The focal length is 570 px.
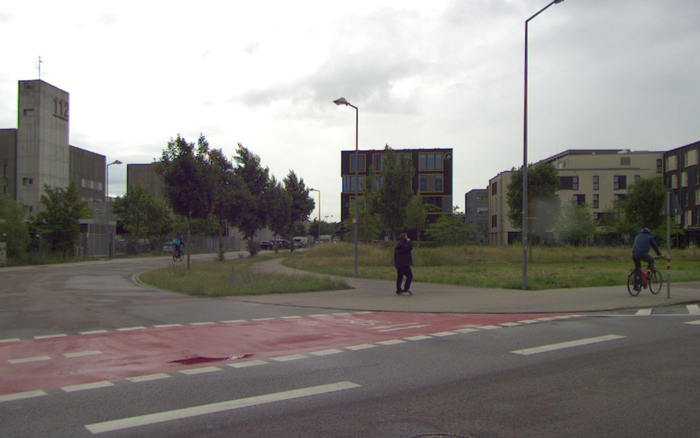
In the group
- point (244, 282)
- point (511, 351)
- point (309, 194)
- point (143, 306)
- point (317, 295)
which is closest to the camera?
point (511, 351)

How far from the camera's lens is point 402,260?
17031 millimetres

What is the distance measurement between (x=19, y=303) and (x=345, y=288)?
361 inches

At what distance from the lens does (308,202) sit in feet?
224

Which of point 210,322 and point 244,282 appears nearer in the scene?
point 210,322

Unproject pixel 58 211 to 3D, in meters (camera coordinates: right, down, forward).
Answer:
(-20.37, -0.57, 37.82)

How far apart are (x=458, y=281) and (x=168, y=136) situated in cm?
1550

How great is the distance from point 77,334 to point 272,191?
4024cm

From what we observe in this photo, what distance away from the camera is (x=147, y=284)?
1812cm

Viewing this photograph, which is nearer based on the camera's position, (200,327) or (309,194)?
(200,327)

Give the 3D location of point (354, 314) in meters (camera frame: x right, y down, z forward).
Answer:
(0.08, 1.87, 11.79)

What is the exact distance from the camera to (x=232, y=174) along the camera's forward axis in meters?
38.1

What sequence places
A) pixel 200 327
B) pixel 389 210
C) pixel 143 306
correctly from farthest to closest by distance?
1. pixel 389 210
2. pixel 143 306
3. pixel 200 327

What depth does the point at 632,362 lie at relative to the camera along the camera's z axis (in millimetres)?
7609

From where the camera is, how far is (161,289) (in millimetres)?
16849

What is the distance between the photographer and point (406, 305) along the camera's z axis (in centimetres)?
1393

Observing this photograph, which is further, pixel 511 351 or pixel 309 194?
pixel 309 194

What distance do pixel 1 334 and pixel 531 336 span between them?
848 centimetres

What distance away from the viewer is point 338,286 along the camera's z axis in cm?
1849

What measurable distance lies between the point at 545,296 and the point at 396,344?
8.77 metres

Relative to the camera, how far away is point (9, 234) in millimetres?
31611

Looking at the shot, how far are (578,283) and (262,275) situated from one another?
10.5 metres

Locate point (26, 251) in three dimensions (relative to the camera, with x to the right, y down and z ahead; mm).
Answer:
(-19906, 1883, 33101)
